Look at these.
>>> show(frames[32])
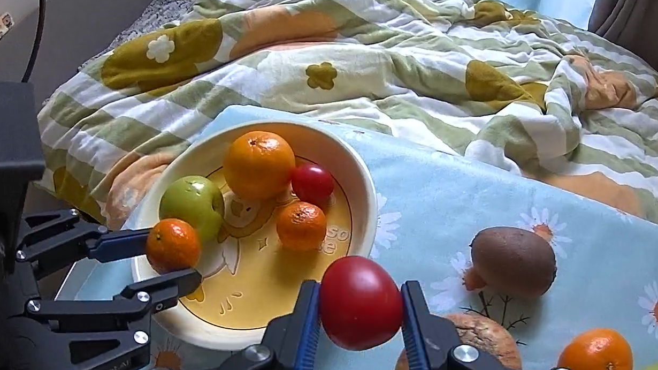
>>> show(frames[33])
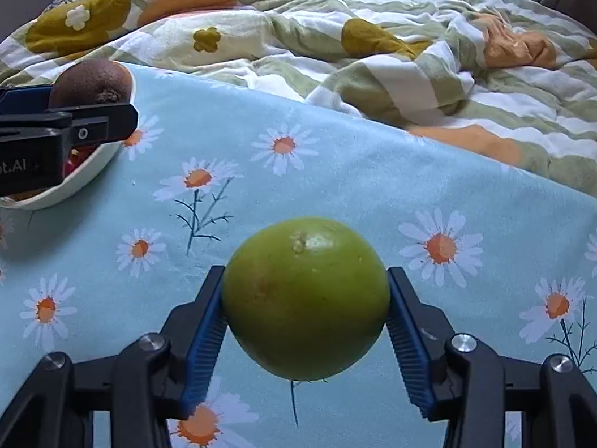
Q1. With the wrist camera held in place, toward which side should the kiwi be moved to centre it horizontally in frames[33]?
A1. right

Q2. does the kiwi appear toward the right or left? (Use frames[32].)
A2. right

